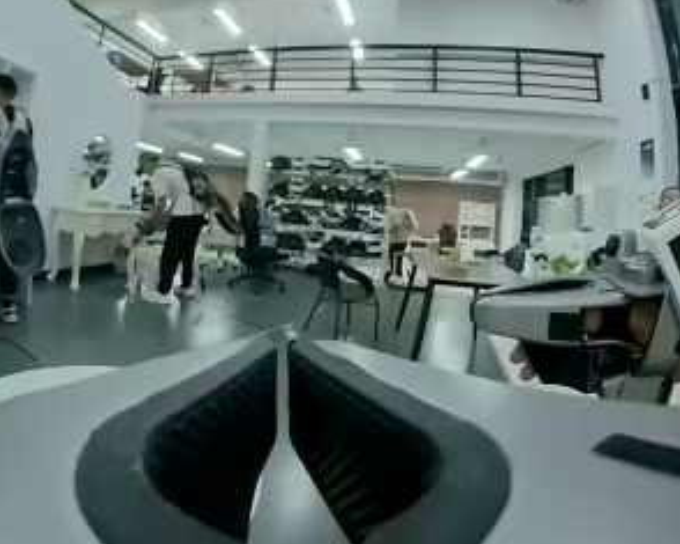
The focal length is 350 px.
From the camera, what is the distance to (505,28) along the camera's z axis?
15.072ft

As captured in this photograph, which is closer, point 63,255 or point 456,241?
point 63,255

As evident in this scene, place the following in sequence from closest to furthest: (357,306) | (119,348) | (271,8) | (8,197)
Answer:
(8,197), (119,348), (357,306), (271,8)

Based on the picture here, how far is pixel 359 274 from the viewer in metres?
2.69

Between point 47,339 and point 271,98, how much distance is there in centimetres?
432.1

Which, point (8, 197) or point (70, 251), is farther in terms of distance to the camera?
point (70, 251)

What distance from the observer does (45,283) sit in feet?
8.53

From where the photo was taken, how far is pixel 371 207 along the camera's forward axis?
17.086 ft

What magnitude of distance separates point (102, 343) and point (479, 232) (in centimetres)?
802.5

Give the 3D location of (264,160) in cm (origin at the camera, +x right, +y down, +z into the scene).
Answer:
(-113.4, -167.2, 505.9)

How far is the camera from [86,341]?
6.415 ft

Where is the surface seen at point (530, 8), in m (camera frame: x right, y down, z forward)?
(3.361, -4.007, 4.426)

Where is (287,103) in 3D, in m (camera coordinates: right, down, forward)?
(-0.732, -2.484, 4.720)

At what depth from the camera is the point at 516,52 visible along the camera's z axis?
4.40 m

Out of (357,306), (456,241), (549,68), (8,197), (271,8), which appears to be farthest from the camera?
(456,241)

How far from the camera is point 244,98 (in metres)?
4.76

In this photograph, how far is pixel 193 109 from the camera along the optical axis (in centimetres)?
496.9

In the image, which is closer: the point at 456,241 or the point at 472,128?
the point at 472,128

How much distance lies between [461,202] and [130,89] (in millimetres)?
7254

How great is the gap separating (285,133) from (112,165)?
301.9 cm

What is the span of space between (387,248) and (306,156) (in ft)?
6.96

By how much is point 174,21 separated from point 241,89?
3797 mm

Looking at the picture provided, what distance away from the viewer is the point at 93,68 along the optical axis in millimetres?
2559
